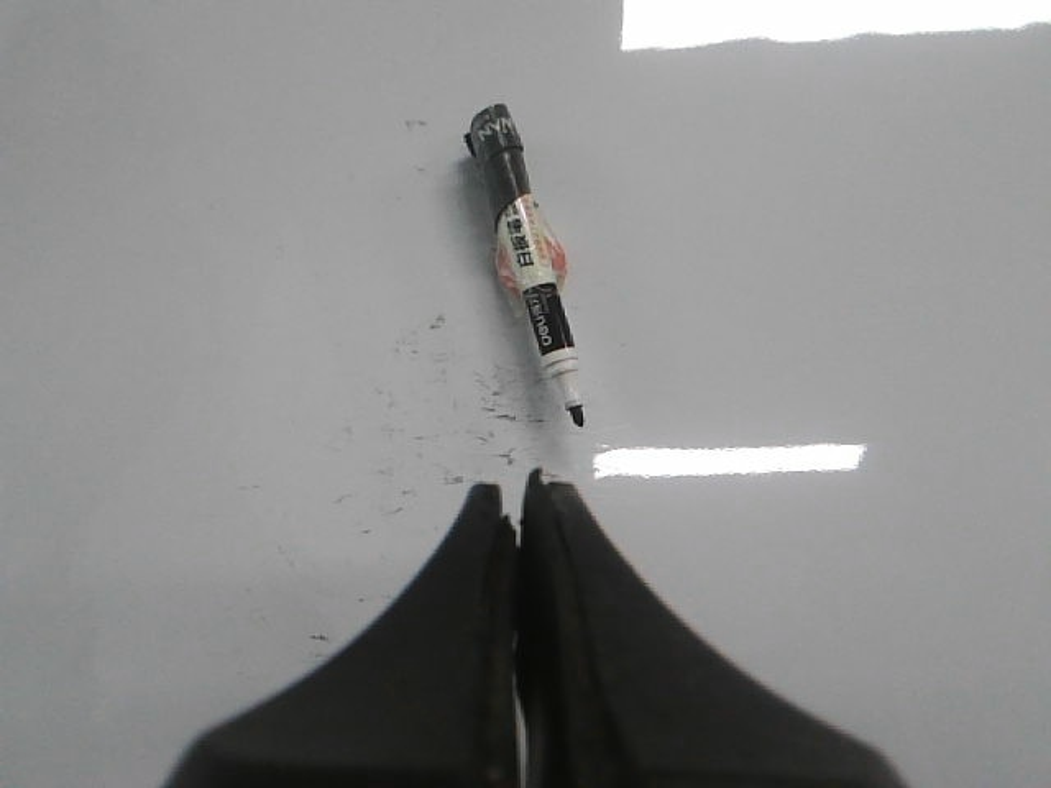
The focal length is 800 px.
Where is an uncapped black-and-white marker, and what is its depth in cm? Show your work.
Position in the image: (529, 273)
Edges: (499, 280), (564, 255)
Span in pixels = √((564 − 499)² + (280 − 255)²) = 70 px
Real span ≈ 2.9 cm
Depth = focal length × real span ÷ span in pixels = 800 × 2.9 ÷ 70 = 33.1 cm
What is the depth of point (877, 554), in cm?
32.3
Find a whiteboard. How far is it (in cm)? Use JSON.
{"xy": [197, 248], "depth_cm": 35.6}
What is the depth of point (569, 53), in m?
0.367
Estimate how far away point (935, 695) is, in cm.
31.2
